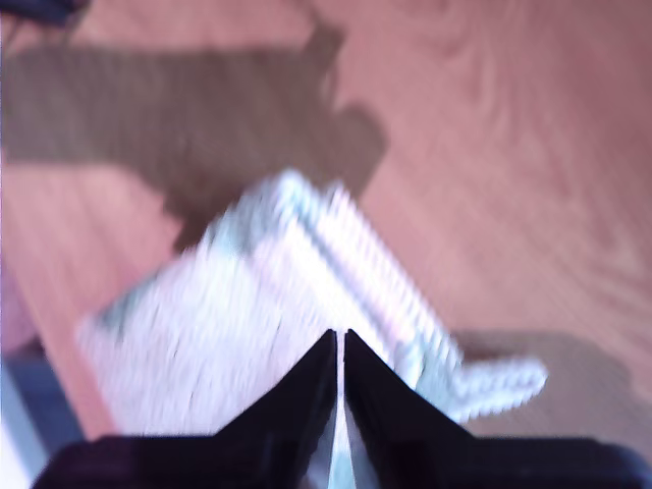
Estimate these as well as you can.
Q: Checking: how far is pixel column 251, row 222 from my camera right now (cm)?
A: around 23.4 centimetres
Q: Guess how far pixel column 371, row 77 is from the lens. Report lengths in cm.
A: around 26.7 centimetres
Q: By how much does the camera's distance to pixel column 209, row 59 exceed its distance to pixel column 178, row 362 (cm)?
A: around 4.3 centimetres
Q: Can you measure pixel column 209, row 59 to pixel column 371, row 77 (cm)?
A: around 9.6 centimetres
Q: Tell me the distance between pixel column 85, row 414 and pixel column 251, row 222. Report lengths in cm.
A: around 13.1 centimetres
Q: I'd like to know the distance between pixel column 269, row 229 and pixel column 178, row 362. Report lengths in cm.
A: around 8.0 centimetres
